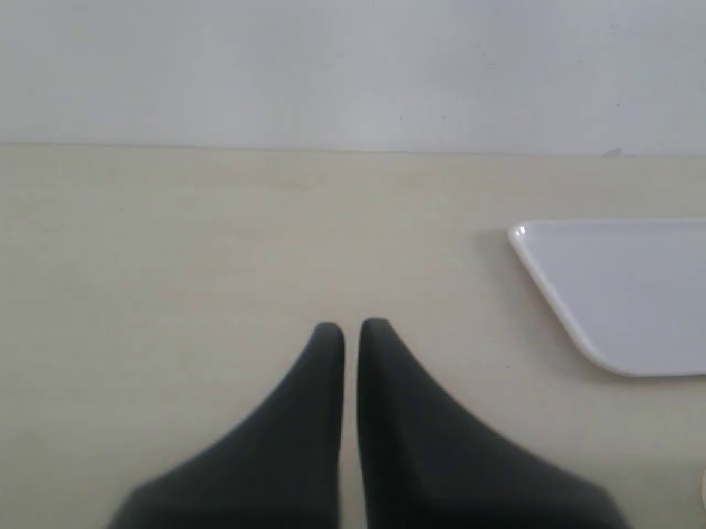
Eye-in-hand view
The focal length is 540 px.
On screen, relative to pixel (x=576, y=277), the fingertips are lower.
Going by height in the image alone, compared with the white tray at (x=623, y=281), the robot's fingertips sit lower.
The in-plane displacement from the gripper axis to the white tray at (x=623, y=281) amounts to 0.224 m to the right and 0.119 m down.
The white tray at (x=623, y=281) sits 0.402 m from the gripper's fingertips.
